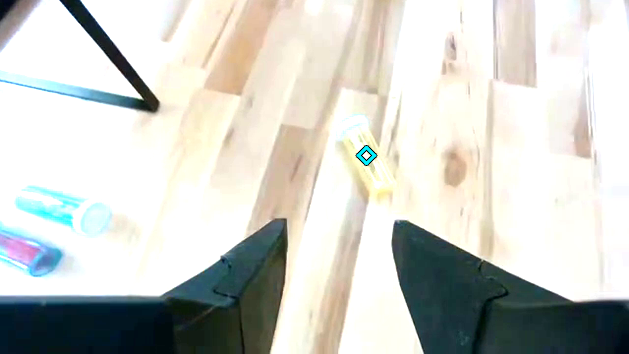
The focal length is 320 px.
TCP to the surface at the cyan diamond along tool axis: 15.3 cm
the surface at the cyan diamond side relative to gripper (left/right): Right
